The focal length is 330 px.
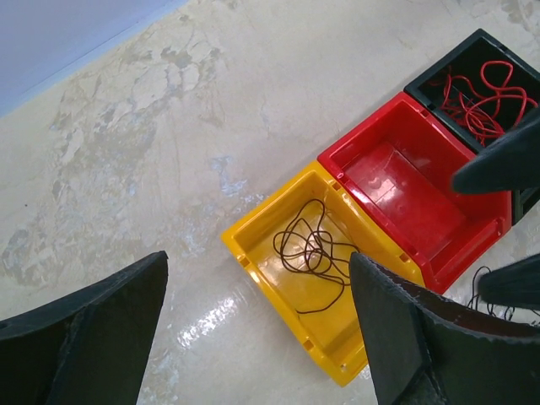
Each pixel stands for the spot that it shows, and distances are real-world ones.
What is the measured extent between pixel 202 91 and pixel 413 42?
0.30 metres

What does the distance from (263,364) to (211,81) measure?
0.36 metres

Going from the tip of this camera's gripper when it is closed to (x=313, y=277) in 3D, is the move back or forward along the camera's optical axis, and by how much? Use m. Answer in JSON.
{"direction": "forward", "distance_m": 0.215}

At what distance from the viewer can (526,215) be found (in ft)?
1.23

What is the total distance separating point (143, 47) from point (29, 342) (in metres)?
0.50

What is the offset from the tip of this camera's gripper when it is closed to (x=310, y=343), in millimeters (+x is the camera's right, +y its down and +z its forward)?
(37, 91, 125)

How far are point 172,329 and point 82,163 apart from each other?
240 millimetres

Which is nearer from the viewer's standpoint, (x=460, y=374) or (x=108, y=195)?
(x=460, y=374)

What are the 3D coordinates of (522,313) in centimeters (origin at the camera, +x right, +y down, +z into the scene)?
(26.3, 11.5, 34.6)

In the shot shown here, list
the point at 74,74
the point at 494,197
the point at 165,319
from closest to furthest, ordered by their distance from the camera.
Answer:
the point at 494,197 < the point at 165,319 < the point at 74,74

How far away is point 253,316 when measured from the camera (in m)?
0.36

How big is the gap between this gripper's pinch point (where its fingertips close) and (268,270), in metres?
0.22

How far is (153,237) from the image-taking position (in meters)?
0.39

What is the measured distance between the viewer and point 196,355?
1.139 ft

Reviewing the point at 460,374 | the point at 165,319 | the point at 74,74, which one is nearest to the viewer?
the point at 460,374

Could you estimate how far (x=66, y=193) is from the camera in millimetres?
406

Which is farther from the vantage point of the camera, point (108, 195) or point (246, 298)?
point (108, 195)

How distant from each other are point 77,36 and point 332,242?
45.4 centimetres

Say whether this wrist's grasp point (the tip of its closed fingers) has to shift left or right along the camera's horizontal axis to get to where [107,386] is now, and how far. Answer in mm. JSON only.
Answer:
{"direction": "left", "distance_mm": 40}

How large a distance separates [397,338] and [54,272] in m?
0.41

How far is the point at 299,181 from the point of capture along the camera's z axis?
1.036ft

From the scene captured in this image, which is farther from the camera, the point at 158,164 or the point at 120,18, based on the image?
the point at 120,18

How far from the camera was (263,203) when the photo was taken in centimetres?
31.1

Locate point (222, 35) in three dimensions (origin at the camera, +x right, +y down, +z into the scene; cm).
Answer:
(-7.6, -24.2, 46.7)

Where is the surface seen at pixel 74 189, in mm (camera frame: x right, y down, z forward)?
(-251, -20, 408)

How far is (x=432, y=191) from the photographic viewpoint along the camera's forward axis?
386mm

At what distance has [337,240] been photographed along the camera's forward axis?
1.226ft
